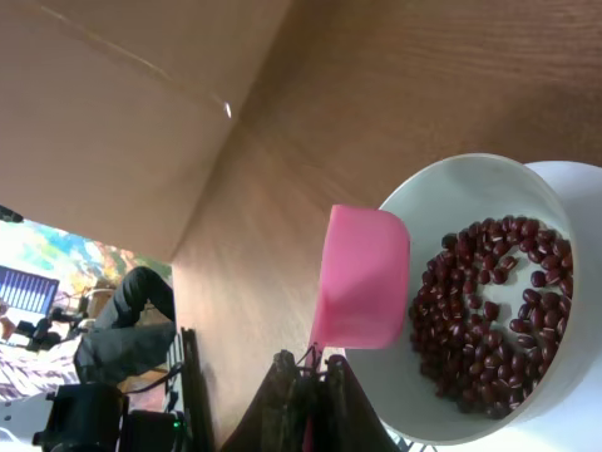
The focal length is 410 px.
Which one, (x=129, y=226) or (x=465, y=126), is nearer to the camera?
(x=465, y=126)

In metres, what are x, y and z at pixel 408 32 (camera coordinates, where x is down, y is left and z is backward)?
(-0.203, -0.113, -0.420)

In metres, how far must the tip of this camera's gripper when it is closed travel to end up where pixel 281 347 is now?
0.346

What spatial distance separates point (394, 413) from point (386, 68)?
364 mm

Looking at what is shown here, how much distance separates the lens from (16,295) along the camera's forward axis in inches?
95.94

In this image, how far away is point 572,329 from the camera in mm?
119

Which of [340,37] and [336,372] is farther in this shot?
[340,37]

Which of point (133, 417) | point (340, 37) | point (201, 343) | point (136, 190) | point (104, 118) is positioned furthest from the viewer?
point (136, 190)

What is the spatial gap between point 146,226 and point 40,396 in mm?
554

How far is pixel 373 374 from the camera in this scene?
0.193 meters

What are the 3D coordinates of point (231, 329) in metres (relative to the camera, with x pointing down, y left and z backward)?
(0.140, 0.093, -0.553)

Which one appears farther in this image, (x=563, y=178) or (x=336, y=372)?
(x=563, y=178)

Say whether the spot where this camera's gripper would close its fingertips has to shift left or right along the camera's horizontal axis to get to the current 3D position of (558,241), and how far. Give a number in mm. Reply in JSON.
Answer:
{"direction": "right", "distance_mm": 106}

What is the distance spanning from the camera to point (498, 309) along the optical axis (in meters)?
0.183

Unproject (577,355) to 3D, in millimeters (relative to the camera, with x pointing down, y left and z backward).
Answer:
(44, -93, -132)

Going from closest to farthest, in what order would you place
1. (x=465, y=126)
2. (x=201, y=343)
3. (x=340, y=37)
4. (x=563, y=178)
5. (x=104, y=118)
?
(x=563, y=178) < (x=465, y=126) < (x=340, y=37) < (x=201, y=343) < (x=104, y=118)

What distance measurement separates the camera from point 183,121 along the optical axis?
2.960ft

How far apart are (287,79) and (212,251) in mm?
331

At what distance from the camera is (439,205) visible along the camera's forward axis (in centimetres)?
20.7

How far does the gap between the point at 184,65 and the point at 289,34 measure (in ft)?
0.759

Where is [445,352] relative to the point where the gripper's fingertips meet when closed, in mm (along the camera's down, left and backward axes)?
(27, -67, -100)

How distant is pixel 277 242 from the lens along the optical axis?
0.521m

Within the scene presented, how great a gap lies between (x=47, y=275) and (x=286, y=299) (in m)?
2.580

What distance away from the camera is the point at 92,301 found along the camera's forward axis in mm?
2501

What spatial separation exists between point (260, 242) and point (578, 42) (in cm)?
42.2

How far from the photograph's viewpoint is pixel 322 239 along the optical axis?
0.428 meters

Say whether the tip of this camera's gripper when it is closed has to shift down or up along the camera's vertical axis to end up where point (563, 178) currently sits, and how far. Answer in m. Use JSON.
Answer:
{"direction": "up", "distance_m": 0.056}
